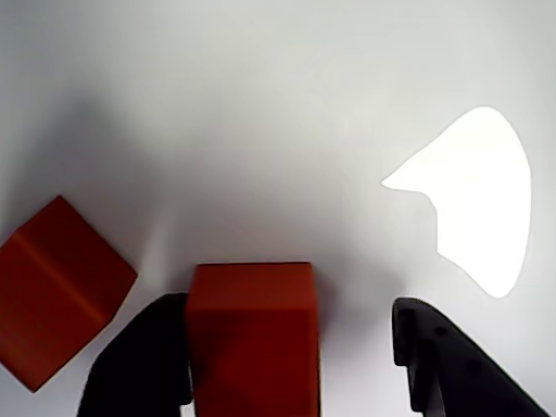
The depth of the point at 52,412 is 12.4 cm.
Measured from the camera, the farther of the point at 484,331 and the point at 207,374 is the point at 484,331.
The distance from the camera to the point at 228,279 is 10.9 cm.
Measured from the camera, the point at 218,341 is 9.9 cm away.
From the lens, the point at 168,202 is about 11.3 cm away.
The segment joining the point at 197,219 and the point at 168,202 has a length of 0.6 cm.
The point at 197,219 is at a depth of 11.4 cm.
